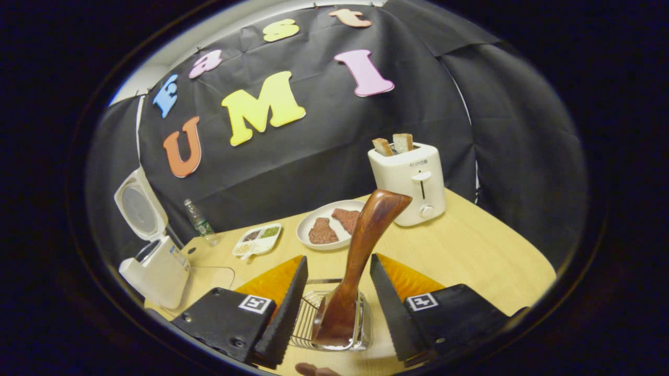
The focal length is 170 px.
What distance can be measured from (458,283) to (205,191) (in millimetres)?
936

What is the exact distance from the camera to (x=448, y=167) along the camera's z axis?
0.642 metres

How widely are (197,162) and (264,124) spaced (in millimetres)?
404

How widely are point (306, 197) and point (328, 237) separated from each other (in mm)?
320

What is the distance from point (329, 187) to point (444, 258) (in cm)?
50.8

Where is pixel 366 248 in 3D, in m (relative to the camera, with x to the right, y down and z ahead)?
(0.022, 0.046, 0.111)

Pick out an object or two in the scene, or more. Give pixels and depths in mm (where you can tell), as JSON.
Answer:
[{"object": "small bottle", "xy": [201, 222], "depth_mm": 472}, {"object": "white toaster", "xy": [410, 180], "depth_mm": 276}, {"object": "dark wooden spoon", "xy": [360, 256], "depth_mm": 112}, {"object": "cooker", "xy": [157, 271]}, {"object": "wire chopstick holder", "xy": [362, 331]}]

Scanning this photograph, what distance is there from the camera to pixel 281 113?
1.855 feet

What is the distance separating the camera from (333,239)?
14.18 inches

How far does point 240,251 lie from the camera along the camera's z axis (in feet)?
1.320

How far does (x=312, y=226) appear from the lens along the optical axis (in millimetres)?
456

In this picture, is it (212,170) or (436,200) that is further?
(212,170)

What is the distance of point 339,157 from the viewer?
0.619 meters

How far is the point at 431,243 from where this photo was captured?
10.20 inches

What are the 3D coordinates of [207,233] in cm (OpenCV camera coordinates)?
(-50.0, 18.5, 48.5)

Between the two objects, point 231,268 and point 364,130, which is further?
point 364,130

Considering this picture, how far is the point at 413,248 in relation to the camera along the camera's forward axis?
0.265 metres

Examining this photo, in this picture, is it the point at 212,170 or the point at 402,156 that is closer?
the point at 402,156
